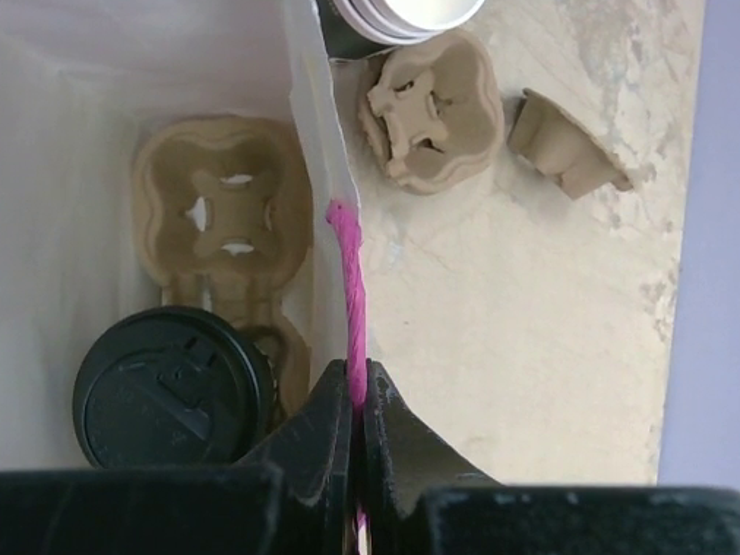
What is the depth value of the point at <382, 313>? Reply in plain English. The range from the camera to the point at <382, 313> is 0.472 meters.
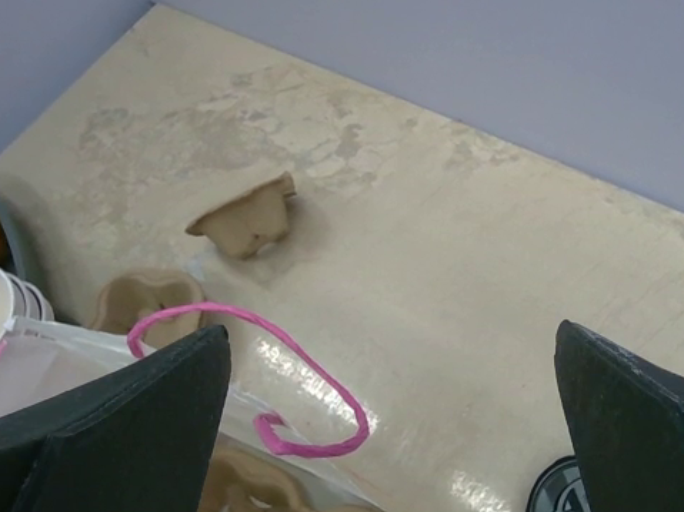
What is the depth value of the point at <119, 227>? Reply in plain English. The range from the camera to the point at <119, 227> is 0.642 meters.
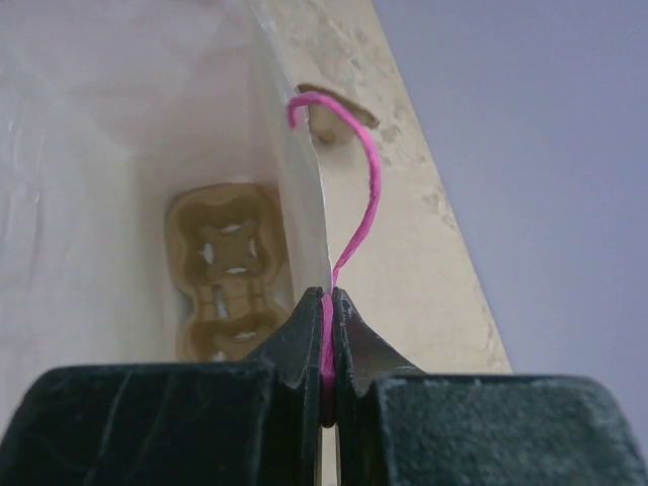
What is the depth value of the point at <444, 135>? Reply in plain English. The range from the camera to the point at <444, 135> is 0.637 meters.
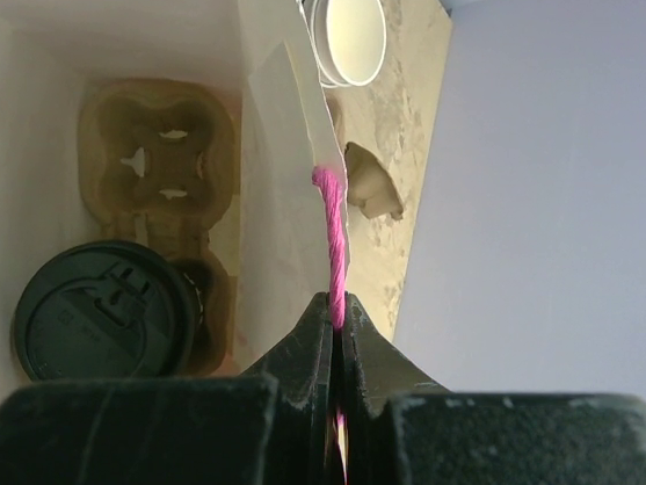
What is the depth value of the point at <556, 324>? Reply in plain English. The range from the camera to the point at <556, 324> is 0.627 meters.
